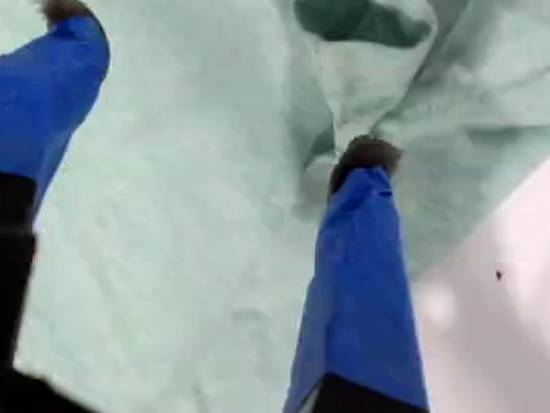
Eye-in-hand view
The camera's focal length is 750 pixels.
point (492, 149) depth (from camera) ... 20.8 centimetres
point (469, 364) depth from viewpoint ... 23.4 centimetres
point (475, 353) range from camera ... 23.2 centimetres
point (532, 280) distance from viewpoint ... 21.6 centimetres
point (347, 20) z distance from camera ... 21.5 centimetres
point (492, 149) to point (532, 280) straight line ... 4.1 centimetres
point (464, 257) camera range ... 22.3 centimetres
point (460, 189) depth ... 21.5 centimetres
